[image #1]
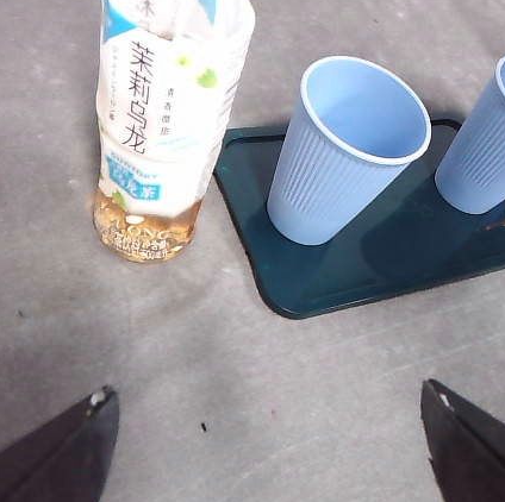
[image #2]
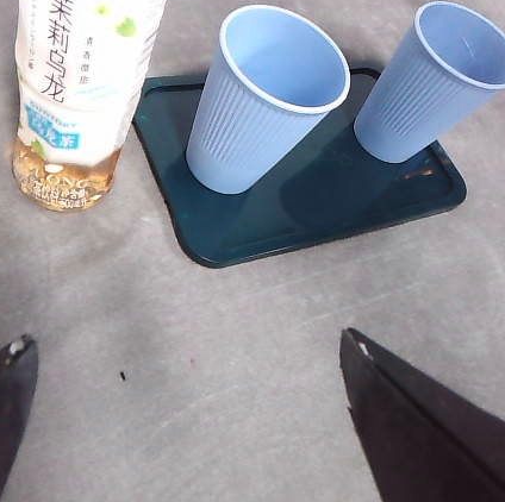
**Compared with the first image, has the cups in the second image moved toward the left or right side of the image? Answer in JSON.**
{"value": "left"}

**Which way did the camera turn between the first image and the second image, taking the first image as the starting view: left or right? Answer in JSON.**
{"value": "right"}

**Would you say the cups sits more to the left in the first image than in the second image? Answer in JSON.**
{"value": "no"}

